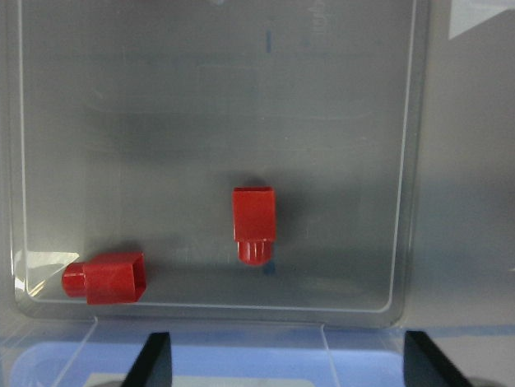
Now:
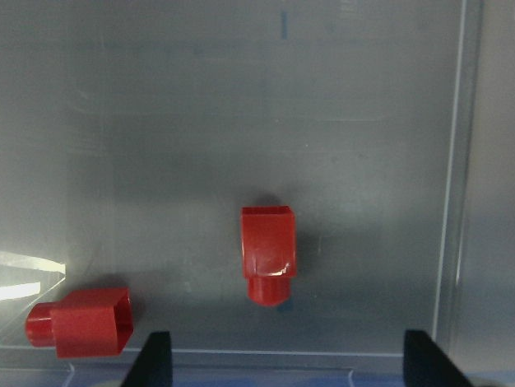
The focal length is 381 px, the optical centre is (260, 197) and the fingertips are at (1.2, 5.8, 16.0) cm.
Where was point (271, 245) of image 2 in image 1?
[257, 216]
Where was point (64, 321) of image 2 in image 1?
[94, 275]
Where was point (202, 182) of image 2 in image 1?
[201, 167]
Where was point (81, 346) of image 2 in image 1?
[106, 295]
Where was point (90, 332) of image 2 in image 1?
[114, 285]
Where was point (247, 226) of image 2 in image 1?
[237, 201]
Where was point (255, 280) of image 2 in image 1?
[244, 244]
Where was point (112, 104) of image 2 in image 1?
[125, 104]
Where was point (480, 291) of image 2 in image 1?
[426, 256]
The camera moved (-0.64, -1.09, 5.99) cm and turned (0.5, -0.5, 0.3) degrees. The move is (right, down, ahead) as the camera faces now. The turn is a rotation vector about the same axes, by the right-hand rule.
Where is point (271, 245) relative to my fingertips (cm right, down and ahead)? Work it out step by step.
Same point in image 1: (257, 216)
Lens distortion: small
With the camera's turn undone = (257, 216) rotated by (-0.5, 0.5, -0.3) degrees = (260, 219)
Shift in y = 219 − 245 = -26 px
Pixels from centre = 219 − 197 = 22 px
Depth = (focal length × move down − pixels from centre × move ahead) ÷ shift = (381 × (-1.09) − 22 × 5.99) ÷ (-26) = (-415.29 − 131.78) ÷ (-26) = -547.07 ÷ (-26) = 21.0 cm
Right of the camera = (x − centre x) × depth ÷ focal length = (271 − 260) × 21.0 ÷ 381 = 0.6 cm
Down from the camera = (y − centre y) × depth ÷ focal length = (245 − 197) × 21.0 ÷ 381 = 2.6 cm
Offset = (right, down, depth) − fingertips = (0.6, 2.6, 21.0) − (1.2, 5.8, 16.0) = (-0.6, -3.2, 5.0) cm
Between the fingers? no
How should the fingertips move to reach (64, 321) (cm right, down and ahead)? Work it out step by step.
Same point in image 1: (94, 275)
Lens distortion: small
With the camera's turn undone = (94, 275) rotated by (-0.5, 0.5, -0.3) degrees = (98, 279)
Shift in y = 279 − 321 = -42 px
Pixels from centre = 279 − 197 = 82 px
Depth = (focal length × move down − pixels from centre × move ahead) ÷ shift = (381 × (-1.09) − 82 × 5.99) ÷ (-42) = (-415.29 − 491.18) ÷ (-42) = -906.47 ÷ (-42) = 21.6 cm
Right of the camera = (x − centre x) × depth ÷ focal length = (64 − 260) × 21.6 ÷ 381 = -11.1 cm
Down from the camera = (y − centre y) × depth ÷ focal length = (321 − 197) × 21.6 ÷ 381 = 7.0 cm
Offset = (right, down, depth) − fingertips = (-11.1, 7.0, 21.6) − (1.2, 5.8, 16.0) = (-12.3, 1.2, 5.6) cm
Between the fingers? no
